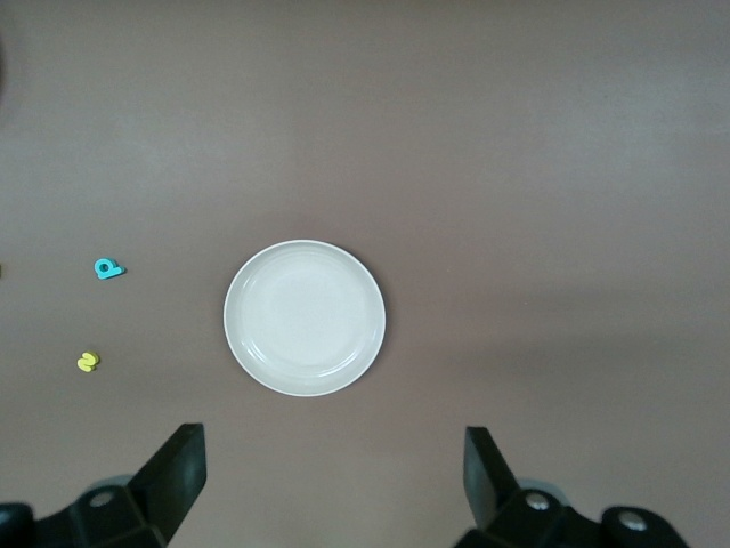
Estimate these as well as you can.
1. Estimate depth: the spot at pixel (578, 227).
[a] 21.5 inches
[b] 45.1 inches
a
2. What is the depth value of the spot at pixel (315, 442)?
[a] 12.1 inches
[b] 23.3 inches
b
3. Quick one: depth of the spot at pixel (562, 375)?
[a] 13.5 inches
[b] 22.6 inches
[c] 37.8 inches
b
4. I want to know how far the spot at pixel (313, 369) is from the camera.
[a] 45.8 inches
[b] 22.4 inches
b
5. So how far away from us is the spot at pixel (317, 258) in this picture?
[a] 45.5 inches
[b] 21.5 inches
b
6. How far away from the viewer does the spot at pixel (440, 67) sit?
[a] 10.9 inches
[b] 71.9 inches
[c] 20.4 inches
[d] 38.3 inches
c
